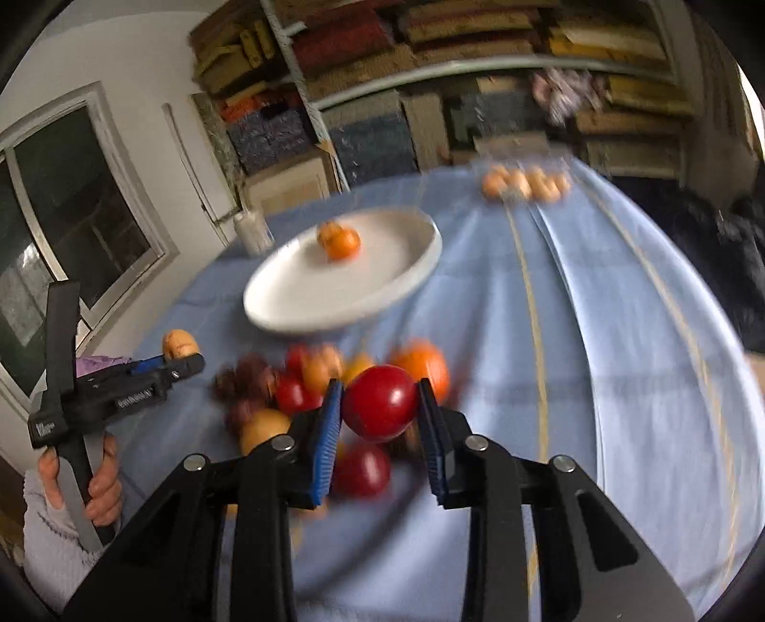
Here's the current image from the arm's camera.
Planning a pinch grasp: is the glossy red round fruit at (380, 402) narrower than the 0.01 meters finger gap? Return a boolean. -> false
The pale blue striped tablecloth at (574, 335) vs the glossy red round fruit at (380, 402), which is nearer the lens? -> the glossy red round fruit
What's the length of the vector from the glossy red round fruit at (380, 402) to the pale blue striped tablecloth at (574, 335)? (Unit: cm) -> 18.8 centimeters
